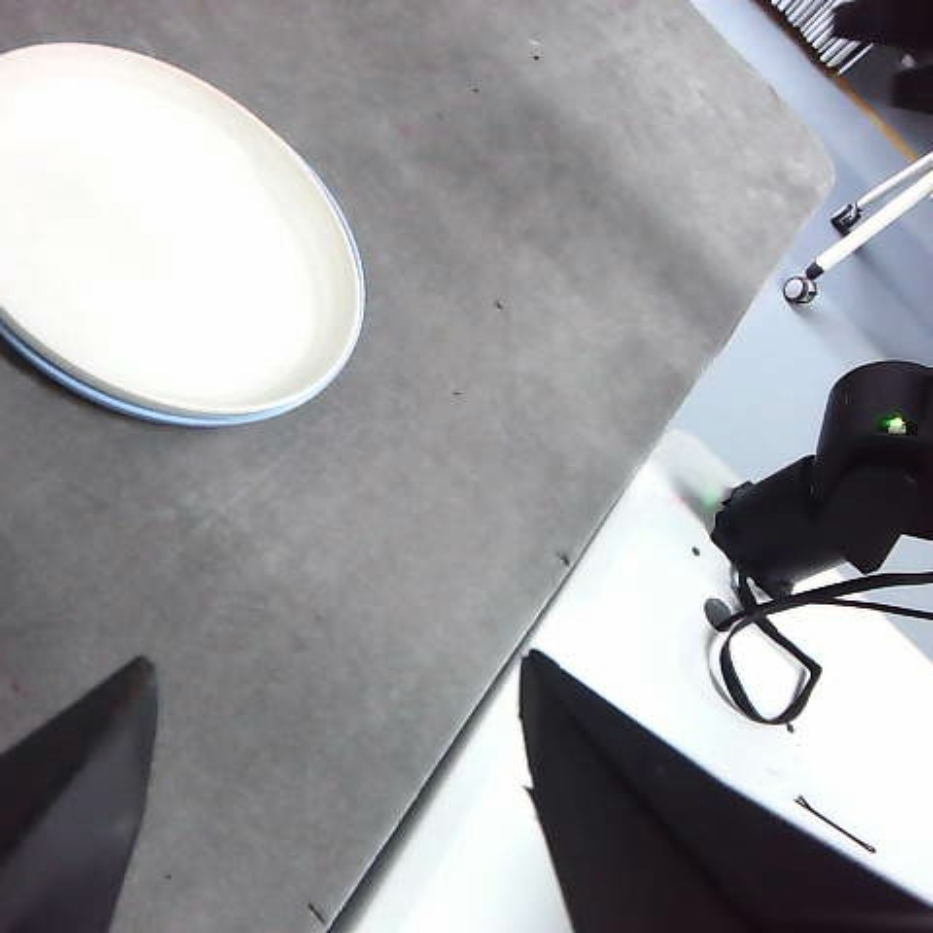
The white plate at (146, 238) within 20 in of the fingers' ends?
yes
